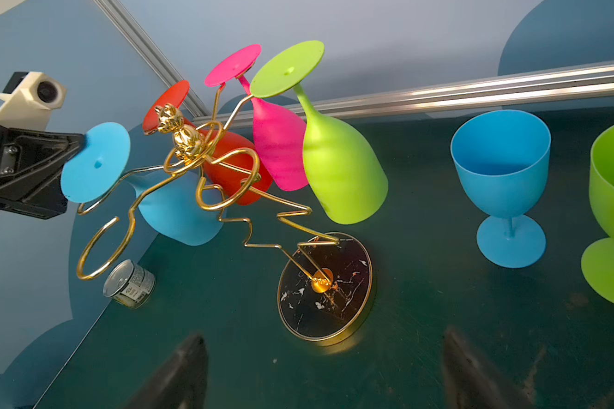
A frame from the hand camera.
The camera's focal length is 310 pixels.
Question: Give the lateral move that would center the gripper on the blue goblet seen at (501, 143).
Answer: Right by 204 mm.

Question: what's the forward distance to the blue goblet seen at (501, 143) from the fingertips along the gripper's axis
Answer: 251 mm.

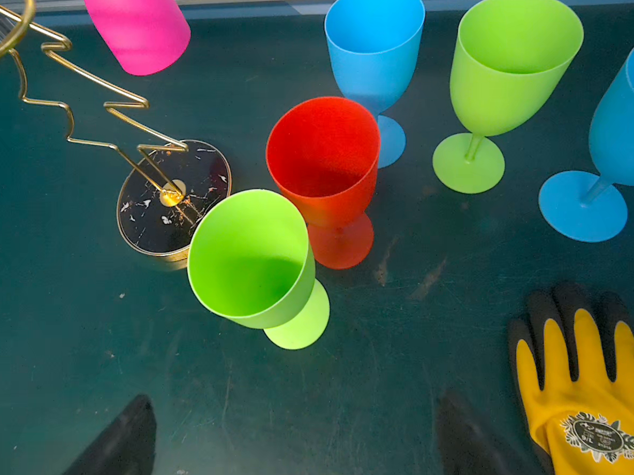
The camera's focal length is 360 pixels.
Question: Give the lateral move that would center the gripper on the glove seen at (607, 455).
Answer: Right by 238 mm.

Question: what's the forward distance to the glove seen at (607, 455) from the fingertips along the gripper's axis
Answer: 95 mm.

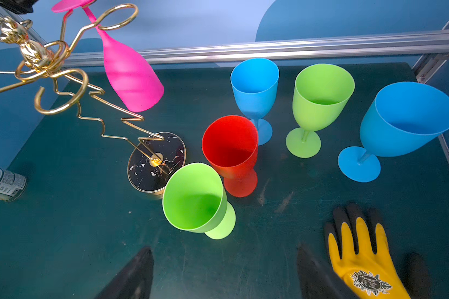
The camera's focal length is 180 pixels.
Question: Give the lateral move that would center the gripper on the yellow glove seen at (364, 269).
Answer: Right by 214 mm.

Question: what's the forward distance to the yellow glove seen at (364, 269) from the fingertips along the gripper's axis
Answer: 102 mm.

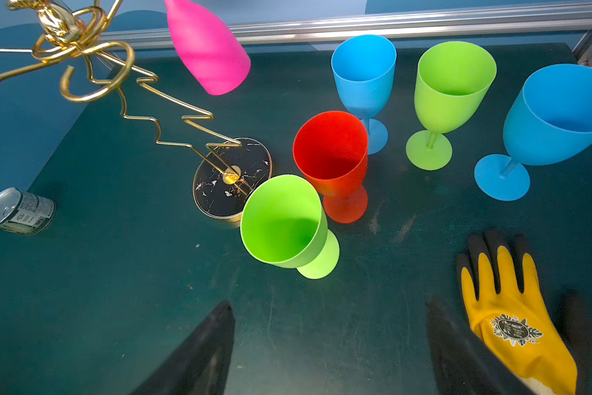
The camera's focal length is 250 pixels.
Question: Give the lateral move that would center the gripper on the yellow glove seen at (502, 301).
Answer: Right by 210 mm.

Question: what's the forward distance to the yellow glove seen at (502, 301) from the fingertips along the gripper's axis
Answer: 127 mm.

